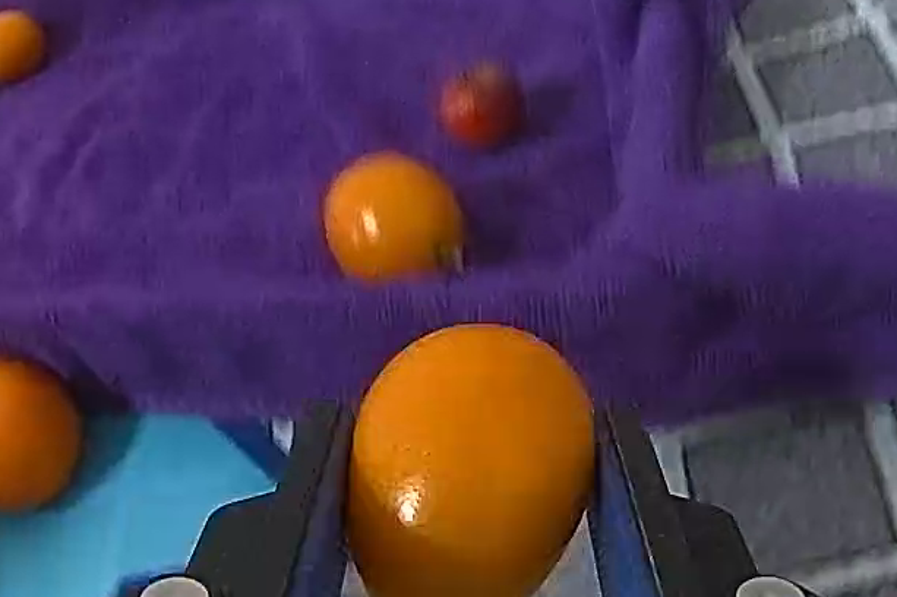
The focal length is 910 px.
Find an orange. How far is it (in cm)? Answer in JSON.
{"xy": [473, 455], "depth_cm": 10.1}
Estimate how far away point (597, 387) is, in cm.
17.1
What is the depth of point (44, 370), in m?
0.21
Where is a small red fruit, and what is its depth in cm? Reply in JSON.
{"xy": [482, 106], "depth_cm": 23.5}
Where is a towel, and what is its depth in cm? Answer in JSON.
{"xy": [116, 217], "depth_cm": 27.3}
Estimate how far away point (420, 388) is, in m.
0.11
